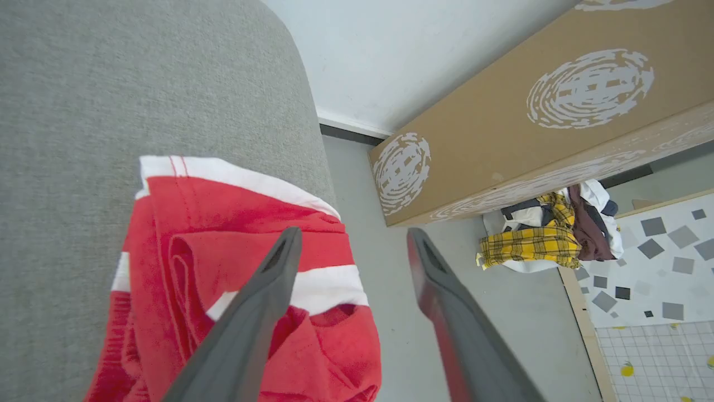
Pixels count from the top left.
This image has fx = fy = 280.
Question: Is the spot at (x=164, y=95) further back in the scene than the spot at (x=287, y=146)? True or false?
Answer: False

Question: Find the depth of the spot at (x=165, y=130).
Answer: 0.178 metres

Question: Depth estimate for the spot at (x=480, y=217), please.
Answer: 1.146 metres

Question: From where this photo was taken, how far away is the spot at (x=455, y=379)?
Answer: 0.064 metres

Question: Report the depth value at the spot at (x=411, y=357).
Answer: 0.696 metres

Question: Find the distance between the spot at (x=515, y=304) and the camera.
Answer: 1.125 metres

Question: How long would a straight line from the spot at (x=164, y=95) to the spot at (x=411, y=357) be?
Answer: 0.748 metres

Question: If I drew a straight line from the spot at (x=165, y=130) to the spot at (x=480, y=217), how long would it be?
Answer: 1.171 metres

